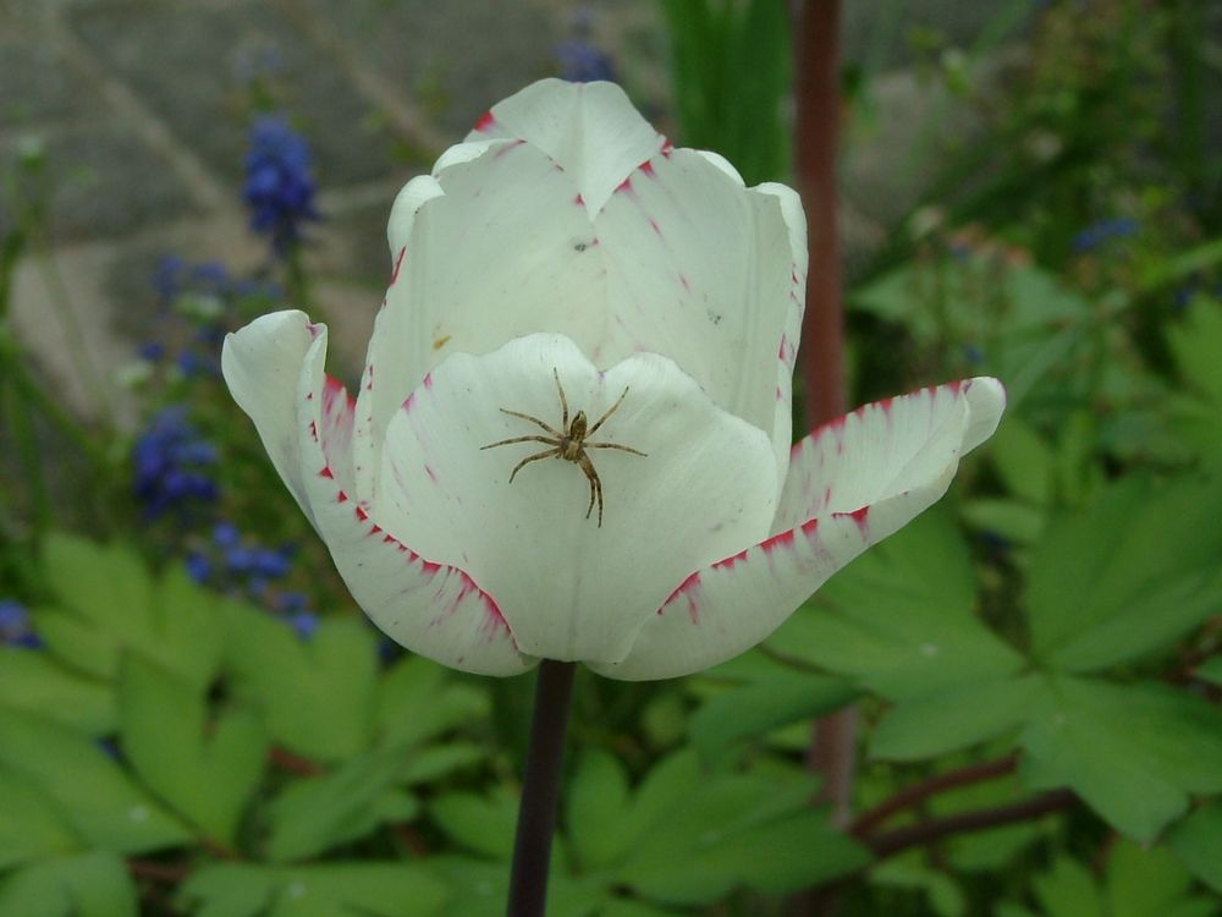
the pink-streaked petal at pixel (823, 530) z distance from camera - 9.8 inches
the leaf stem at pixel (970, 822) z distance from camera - 15.1 inches
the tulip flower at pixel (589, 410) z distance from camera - 10.0 inches
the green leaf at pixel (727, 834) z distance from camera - 14.4 inches
